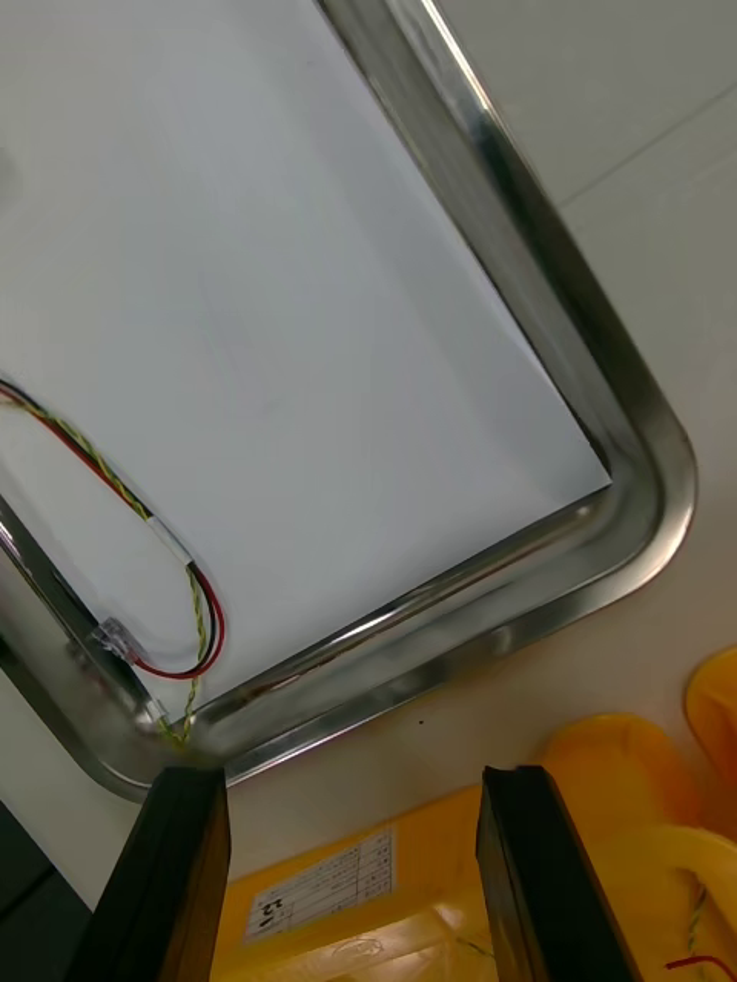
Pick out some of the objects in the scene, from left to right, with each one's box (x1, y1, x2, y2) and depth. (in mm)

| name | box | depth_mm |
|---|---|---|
| metal tray | [0, 0, 696, 799] | 199 |
| white paper sheet | [0, 0, 606, 698] | 213 |
| cable with clear connector | [0, 377, 226, 735] | 250 |
| yellow plastic bin | [212, 787, 496, 982] | 204 |
| yellow plastic bin | [540, 715, 737, 982] | 249 |

